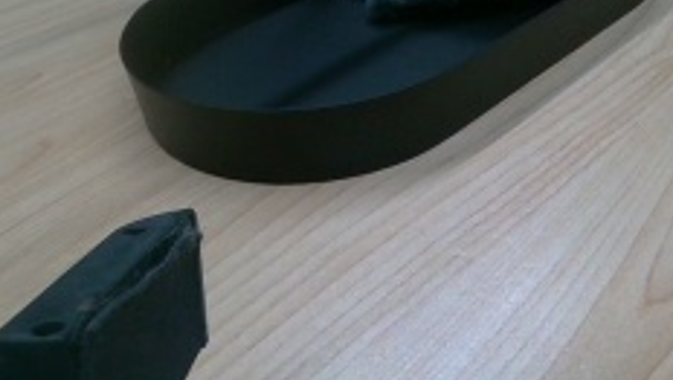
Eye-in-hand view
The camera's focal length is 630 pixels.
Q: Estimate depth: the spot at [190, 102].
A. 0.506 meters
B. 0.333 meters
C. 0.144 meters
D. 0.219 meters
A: D
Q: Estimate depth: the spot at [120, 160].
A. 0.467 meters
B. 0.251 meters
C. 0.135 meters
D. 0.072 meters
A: B
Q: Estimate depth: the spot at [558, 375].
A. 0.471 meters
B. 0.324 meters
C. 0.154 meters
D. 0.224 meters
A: C
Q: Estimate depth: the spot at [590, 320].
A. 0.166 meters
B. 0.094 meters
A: A
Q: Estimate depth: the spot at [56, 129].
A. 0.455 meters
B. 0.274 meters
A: B
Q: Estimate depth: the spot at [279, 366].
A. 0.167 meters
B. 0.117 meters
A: A
